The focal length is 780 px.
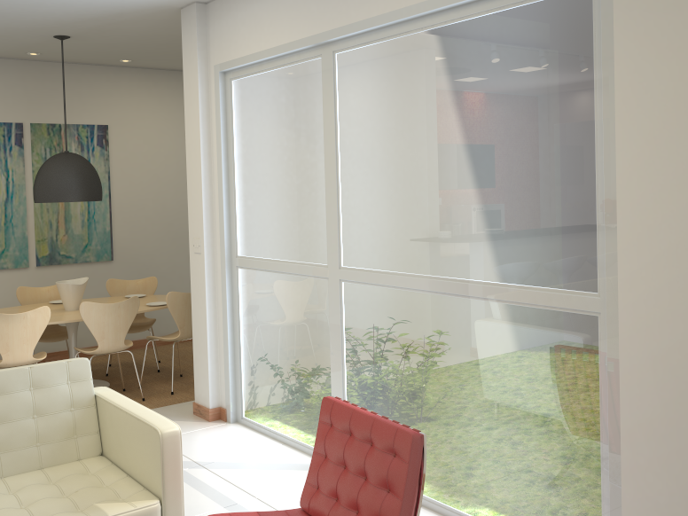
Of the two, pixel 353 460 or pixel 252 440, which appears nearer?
pixel 353 460

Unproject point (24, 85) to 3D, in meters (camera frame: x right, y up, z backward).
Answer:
(-3.33, 1.79, -8.07)

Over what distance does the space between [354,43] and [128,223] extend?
16.5ft

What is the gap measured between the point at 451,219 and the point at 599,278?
3.01 feet

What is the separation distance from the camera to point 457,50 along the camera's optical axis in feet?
12.9

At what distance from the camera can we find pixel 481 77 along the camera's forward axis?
3800 millimetres

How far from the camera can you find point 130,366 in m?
8.10

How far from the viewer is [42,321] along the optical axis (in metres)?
6.22

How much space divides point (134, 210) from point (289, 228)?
4.12 meters

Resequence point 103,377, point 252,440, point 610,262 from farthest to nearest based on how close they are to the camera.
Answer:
point 103,377 > point 252,440 > point 610,262

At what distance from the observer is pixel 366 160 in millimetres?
4568

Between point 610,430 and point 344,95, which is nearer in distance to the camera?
point 610,430

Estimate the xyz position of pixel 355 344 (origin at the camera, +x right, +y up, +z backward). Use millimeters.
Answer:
(67, -522, -4795)

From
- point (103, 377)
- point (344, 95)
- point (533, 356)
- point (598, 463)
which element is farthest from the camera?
point (103, 377)

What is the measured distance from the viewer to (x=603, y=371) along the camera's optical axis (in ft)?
11.1

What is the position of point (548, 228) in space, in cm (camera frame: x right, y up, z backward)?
(93, 14, -356)

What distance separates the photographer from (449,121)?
4.00 metres

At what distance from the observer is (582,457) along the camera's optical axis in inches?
138

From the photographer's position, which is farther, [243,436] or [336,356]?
[243,436]

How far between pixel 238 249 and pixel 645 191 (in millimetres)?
3424

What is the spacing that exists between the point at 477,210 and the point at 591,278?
0.72 m

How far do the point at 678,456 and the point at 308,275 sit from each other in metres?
2.65

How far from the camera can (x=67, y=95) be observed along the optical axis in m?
8.34
